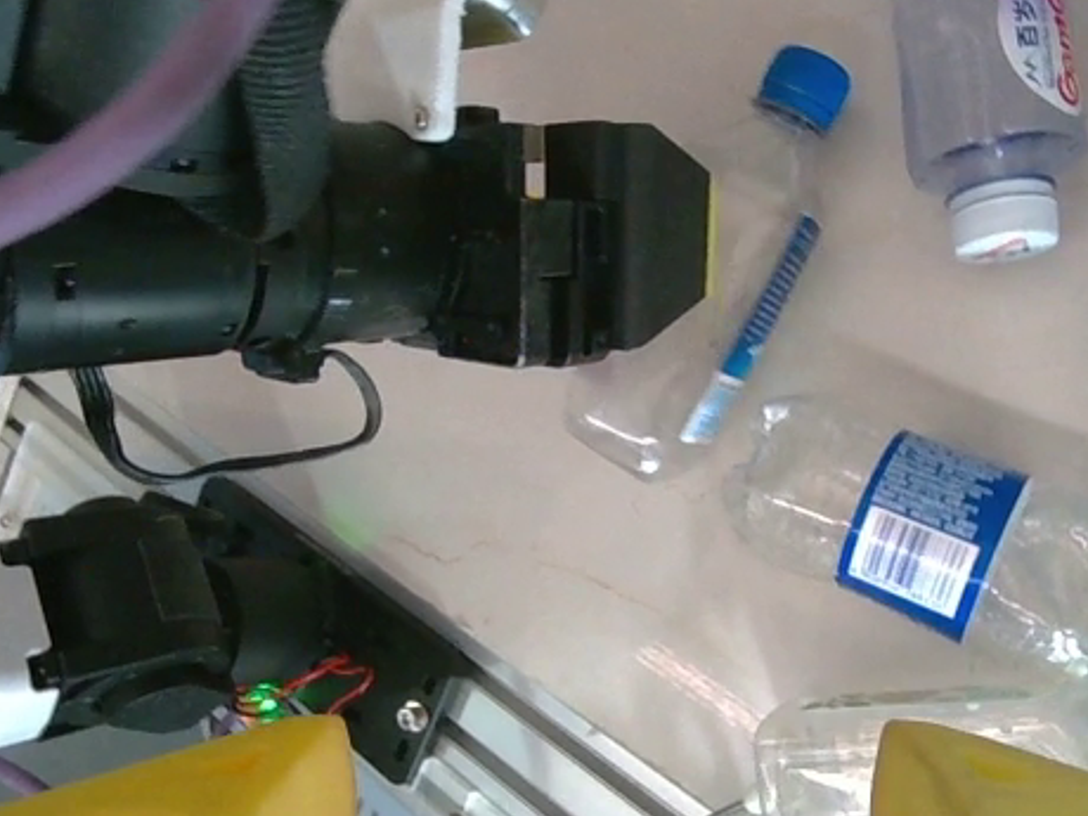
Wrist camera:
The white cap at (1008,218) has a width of 31 millimetres.
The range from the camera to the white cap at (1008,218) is 285 millimetres.
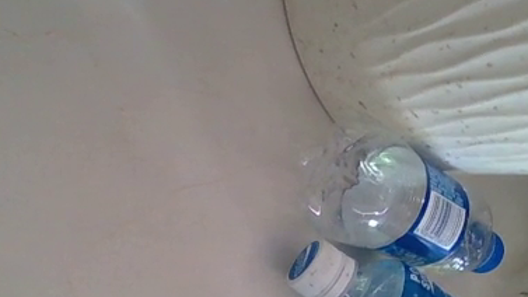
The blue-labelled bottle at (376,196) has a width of 52 millimetres.
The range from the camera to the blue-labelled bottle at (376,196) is 258 millimetres.
